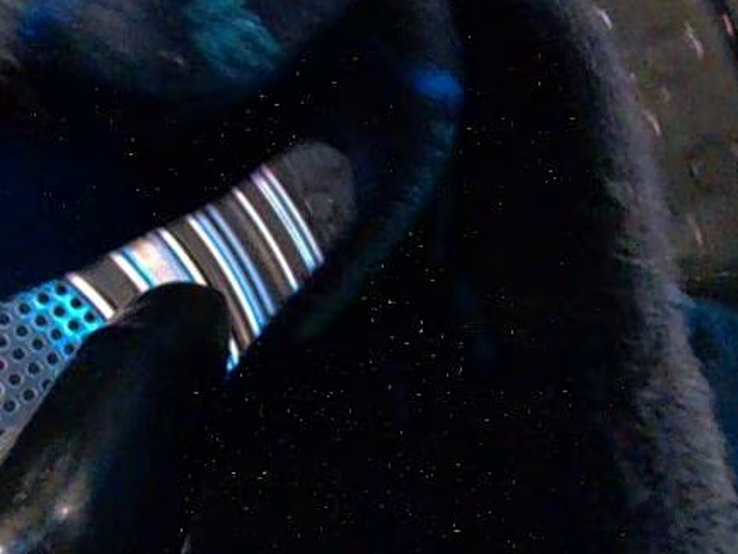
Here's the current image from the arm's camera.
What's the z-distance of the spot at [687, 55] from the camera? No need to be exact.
297 millimetres
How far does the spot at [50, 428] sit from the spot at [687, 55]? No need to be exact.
309 millimetres
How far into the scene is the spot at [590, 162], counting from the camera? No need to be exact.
55 millimetres
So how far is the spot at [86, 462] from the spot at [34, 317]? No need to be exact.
416 millimetres
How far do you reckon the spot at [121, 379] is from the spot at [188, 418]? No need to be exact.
10 millimetres
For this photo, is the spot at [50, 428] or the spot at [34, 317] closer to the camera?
The spot at [50, 428]
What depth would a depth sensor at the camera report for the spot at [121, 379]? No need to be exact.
66 millimetres
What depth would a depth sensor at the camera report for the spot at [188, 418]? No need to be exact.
74 millimetres
